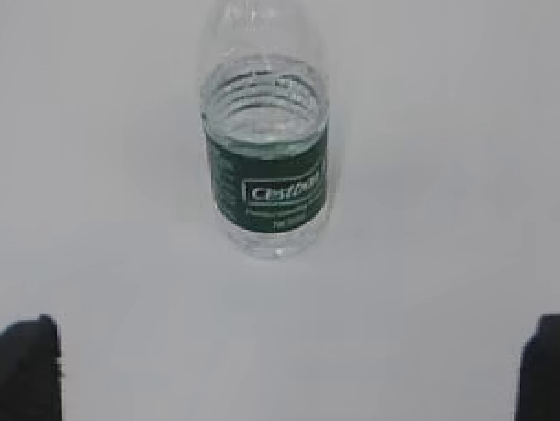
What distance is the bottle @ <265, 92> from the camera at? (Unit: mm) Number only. 388
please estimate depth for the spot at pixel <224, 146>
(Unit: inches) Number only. 16.0
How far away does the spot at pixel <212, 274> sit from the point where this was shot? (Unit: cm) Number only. 45.8
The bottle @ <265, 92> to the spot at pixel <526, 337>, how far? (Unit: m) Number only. 0.169
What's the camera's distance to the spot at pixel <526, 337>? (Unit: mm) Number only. 426
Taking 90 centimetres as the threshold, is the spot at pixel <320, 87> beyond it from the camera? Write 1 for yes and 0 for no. 0
